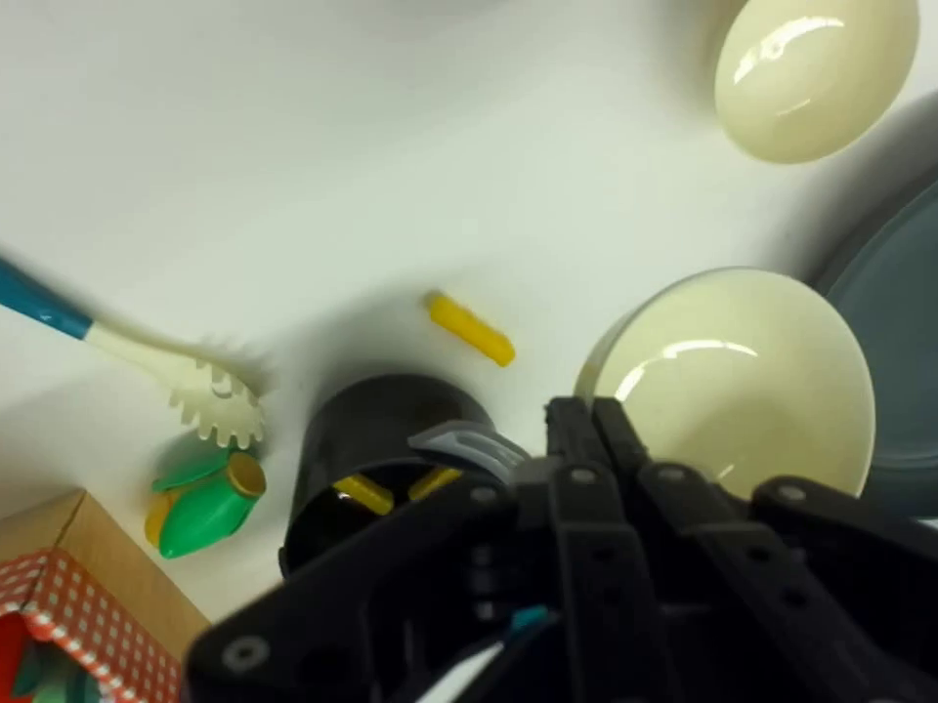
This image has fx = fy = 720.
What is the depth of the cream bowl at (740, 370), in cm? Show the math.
Real span ≈ 7.3 cm
Edges: (622, 324), (875, 435)
Span in pixels = √((875 - 622)² + (435 - 324)²) = 276 px
Distance from the camera = focal length × real span / span in pixels = 720 × 7.3 / 276 = 19.0 cm
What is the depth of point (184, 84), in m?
0.294
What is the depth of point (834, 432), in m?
0.184
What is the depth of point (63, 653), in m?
0.390
